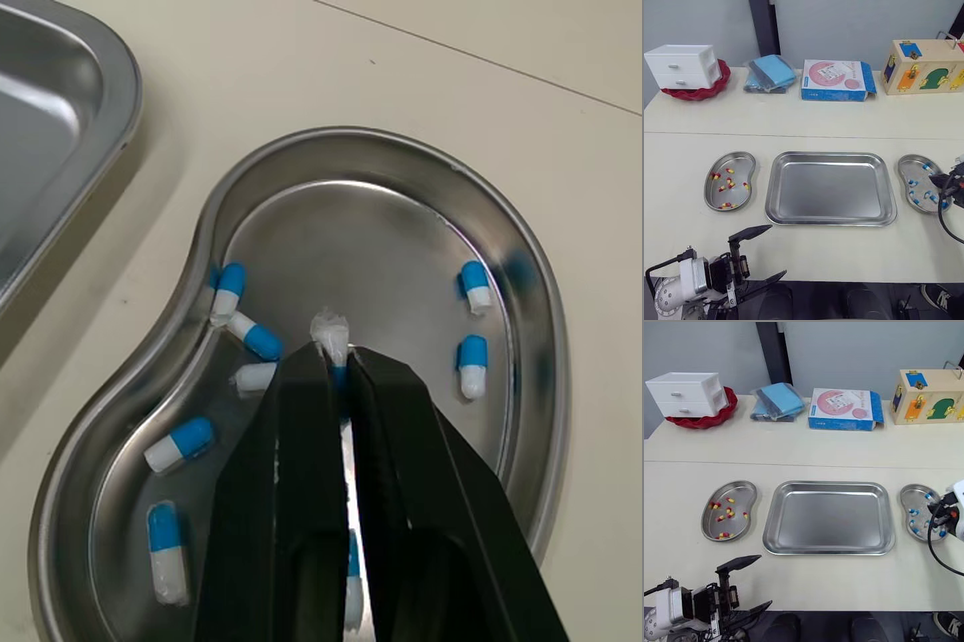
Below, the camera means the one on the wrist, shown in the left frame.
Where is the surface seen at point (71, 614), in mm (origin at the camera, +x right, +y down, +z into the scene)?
(-55, 65, 111)

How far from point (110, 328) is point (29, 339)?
0.95 inches

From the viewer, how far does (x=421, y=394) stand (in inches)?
3.10

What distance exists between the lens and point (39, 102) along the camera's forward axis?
0.199 m

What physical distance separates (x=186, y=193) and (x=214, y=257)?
1.70 inches

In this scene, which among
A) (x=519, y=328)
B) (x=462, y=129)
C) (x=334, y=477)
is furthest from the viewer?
(x=462, y=129)

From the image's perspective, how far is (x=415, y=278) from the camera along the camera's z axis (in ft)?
0.611

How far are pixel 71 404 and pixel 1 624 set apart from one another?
2.28 inches

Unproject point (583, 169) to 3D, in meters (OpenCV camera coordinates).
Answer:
(0.109, -0.063, 0.222)

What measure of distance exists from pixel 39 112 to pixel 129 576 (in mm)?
172

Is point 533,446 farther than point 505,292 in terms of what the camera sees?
No

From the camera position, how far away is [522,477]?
5.79 inches

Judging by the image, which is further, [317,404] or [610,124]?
[610,124]

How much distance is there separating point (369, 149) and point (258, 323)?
0.244 ft

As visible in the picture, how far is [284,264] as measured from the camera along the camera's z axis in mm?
178

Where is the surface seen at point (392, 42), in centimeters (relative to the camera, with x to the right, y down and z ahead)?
(3.3, -12.8, 24.2)

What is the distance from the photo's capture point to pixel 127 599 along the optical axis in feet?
0.417

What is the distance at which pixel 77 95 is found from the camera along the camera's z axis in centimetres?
19.6

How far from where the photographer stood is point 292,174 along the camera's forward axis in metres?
0.182

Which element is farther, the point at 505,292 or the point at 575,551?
the point at 505,292

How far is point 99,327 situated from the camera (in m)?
0.162

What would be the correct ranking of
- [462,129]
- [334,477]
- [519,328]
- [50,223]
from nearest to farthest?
[334,477]
[50,223]
[519,328]
[462,129]

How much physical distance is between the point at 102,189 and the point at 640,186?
214mm
